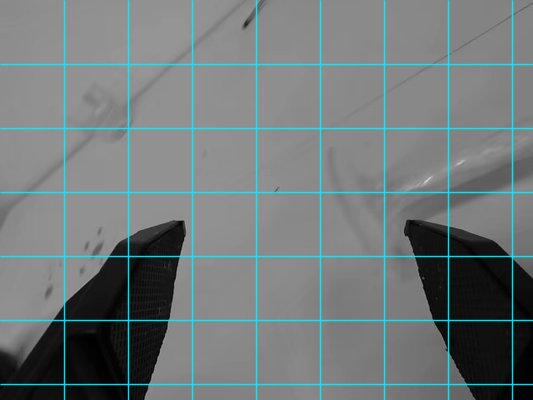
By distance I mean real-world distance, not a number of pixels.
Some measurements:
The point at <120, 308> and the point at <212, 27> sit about 55cm from each other.
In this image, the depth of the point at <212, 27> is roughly 52cm.
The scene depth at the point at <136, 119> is 54cm.
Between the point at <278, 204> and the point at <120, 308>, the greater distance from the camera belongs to the point at <278, 204>.
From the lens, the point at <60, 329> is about 6cm away.
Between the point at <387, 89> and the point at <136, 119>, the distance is 43cm.
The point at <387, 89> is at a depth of 24cm.
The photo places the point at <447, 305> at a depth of 8cm.
